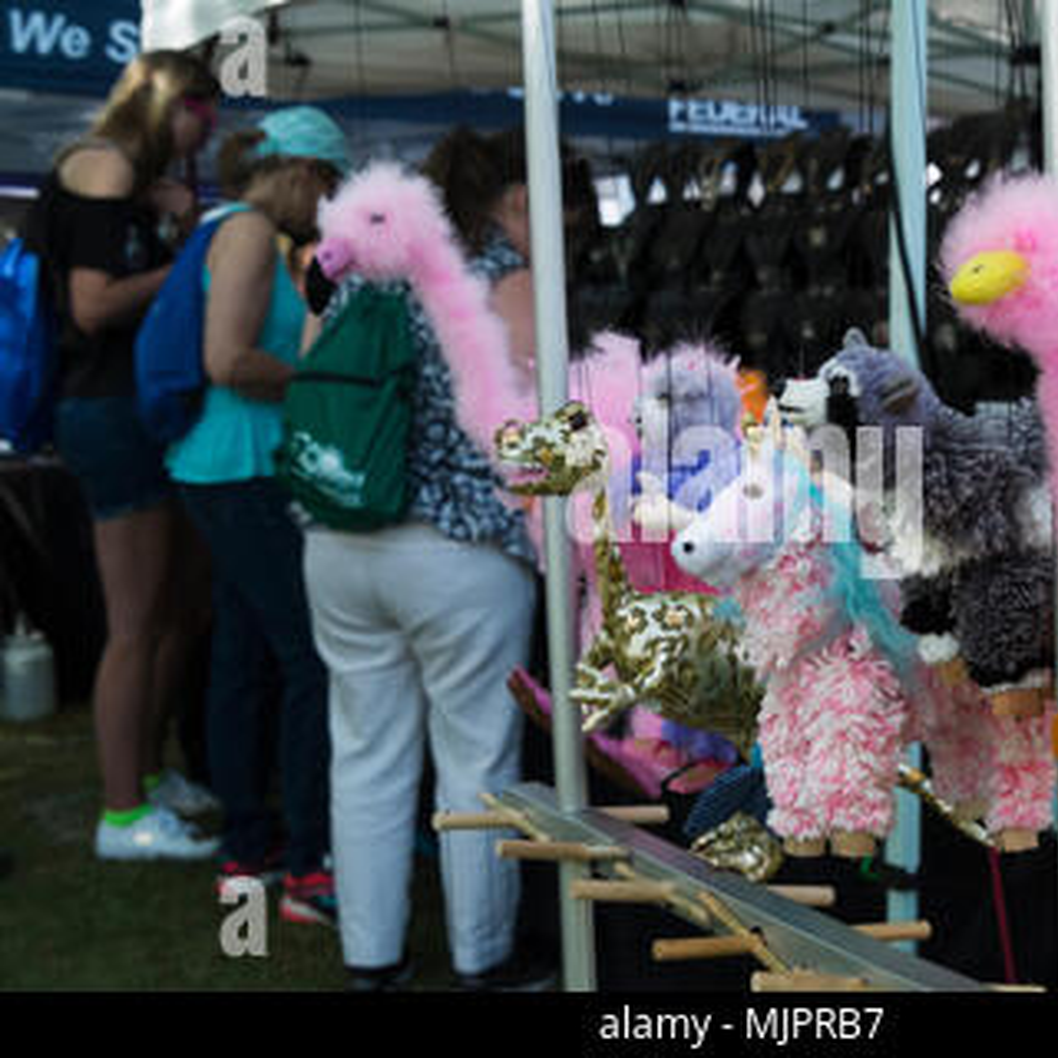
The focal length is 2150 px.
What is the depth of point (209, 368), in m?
4.37
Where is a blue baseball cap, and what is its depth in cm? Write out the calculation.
Location: (302, 137)
Endpoints: (259, 127), (345, 147)
Apparent size = √((345 − 259)² + (147 − 127)²) = 88 px
Real size ≈ 17.6 cm
Depth = focal length × real size ÷ apparent size = 2150 × 17.6 ÷ 88 = 430.0 cm
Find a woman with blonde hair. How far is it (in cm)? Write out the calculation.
Location: (110, 438)
Endpoints: (123, 74), (143, 854)
Apparent size = √((143 − 123)² + (854 − 74)²) = 780 px
Real size ≈ 175.8 cm
Depth = focal length × real size ÷ apparent size = 2150 × 175.8 ÷ 780 = 484.6 cm
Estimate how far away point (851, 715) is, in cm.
270.7
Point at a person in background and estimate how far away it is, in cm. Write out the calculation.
Location: (431, 652)
Endpoints: (398, 983), (457, 130)
Apparent size = √((457 − 398)² + (983 − 130)²) = 855 px
Real size ≈ 160.9 cm
Depth = focal length × real size ÷ apparent size = 2150 × 160.9 ÷ 855 = 404.6 cm
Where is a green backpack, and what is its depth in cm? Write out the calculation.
Location: (352, 418)
Endpoints: (335, 527), (371, 289)
Apparent size = √((371 − 335)² + (527 − 289)²) = 241 px
Real size ≈ 43.2 cm
Depth = focal length × real size ÷ apparent size = 2150 × 43.2 ÷ 241 = 385.4 cm
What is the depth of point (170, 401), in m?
4.49
